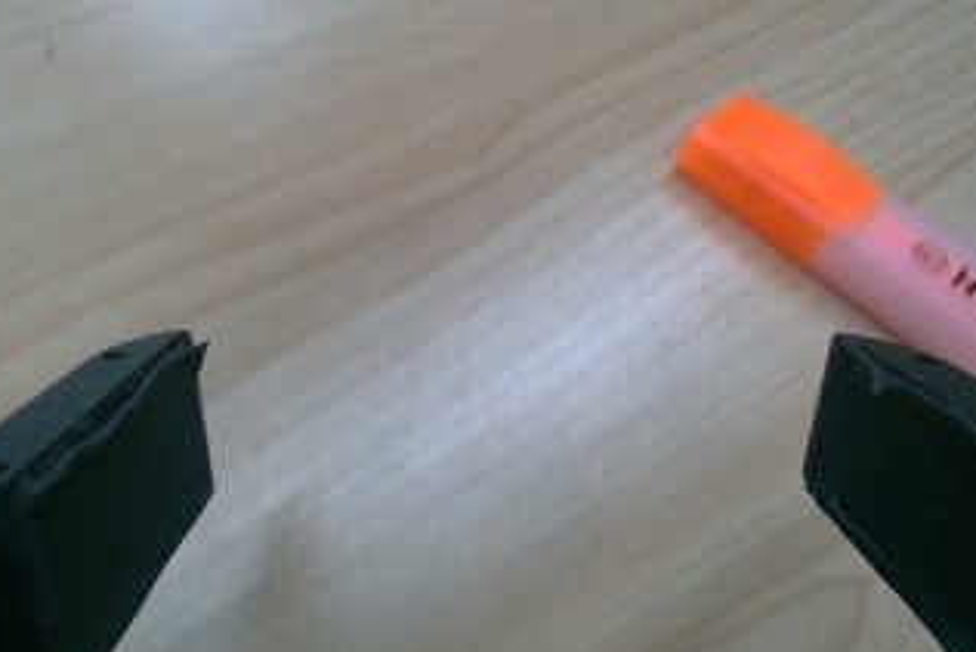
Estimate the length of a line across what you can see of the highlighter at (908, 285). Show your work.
Real span ≈ 2.3 cm
Edges: (883, 322), (945, 233)
Span in pixels = √((945 − 883)² + (322 − 233)²) = 108 px
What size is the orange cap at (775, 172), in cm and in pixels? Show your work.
Real span ≈ 3.9 cm
Edges: (704, 120), (845, 225)
Span in pixels = √((845 − 704)² + (225 − 120)²) = 176 px
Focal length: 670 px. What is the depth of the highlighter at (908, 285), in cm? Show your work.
Depth = focal length × real span / span in pixels = 670 × 2.3 / 108 = 14.3 cm
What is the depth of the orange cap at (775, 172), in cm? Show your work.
Depth = focal length × real span / span in pixels = 670 × 3.9 / 176 = 14.8 cm
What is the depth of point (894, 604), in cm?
12.3
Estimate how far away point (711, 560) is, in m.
0.125
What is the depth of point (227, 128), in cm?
16.3
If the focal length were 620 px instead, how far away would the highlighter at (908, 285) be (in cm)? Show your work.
Depth = focal length × real span / span in pixels = 620 × 2.3 / 108 = 13.2 cm
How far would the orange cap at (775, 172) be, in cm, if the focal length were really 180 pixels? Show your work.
Depth = focal length × real span / span in pixels = 180 × 3.9 / 176 = 4.0 cm
